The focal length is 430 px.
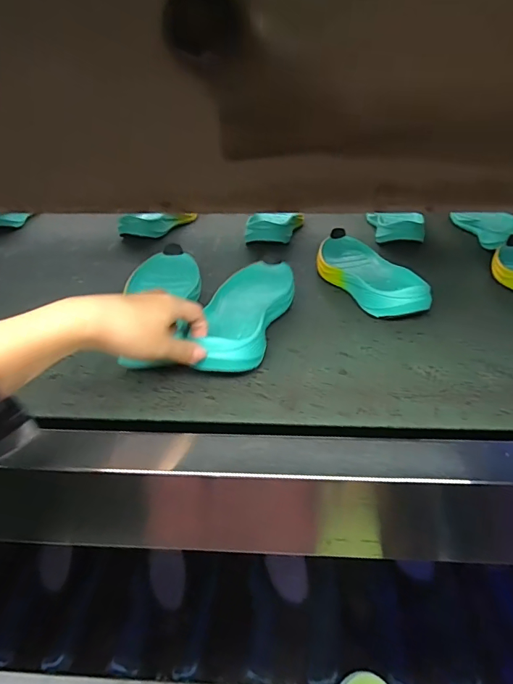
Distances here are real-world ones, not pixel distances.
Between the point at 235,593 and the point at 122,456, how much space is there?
0.387 meters

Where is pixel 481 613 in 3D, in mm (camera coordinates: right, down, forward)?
(348, 420, 659)

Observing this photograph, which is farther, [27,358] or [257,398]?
[257,398]

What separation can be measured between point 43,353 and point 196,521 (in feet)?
1.888

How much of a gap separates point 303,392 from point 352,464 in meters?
0.098

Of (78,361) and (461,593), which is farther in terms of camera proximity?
(461,593)

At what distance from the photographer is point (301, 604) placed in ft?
2.176

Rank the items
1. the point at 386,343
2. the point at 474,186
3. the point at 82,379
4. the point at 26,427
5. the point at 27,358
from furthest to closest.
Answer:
the point at 386,343
the point at 82,379
the point at 26,427
the point at 27,358
the point at 474,186

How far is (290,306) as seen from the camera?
0.519m

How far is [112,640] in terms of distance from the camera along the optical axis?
64.2cm

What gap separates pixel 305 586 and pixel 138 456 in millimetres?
427

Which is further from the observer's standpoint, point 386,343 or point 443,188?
point 386,343

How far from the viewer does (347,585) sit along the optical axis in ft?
2.244

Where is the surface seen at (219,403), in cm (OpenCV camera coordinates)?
(-3.3, 5.4, 37.8)

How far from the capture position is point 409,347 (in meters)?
0.450

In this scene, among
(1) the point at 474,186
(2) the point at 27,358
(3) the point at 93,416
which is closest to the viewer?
(1) the point at 474,186

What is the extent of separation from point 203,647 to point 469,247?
0.747 meters

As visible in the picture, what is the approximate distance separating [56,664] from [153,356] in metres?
0.569

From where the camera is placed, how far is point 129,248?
725 millimetres

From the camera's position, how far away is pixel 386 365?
0.422m

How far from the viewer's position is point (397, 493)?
68.2 centimetres

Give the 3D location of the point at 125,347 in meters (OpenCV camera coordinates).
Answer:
(-0.096, 0.004, 0.311)

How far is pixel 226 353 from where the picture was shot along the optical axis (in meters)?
0.391
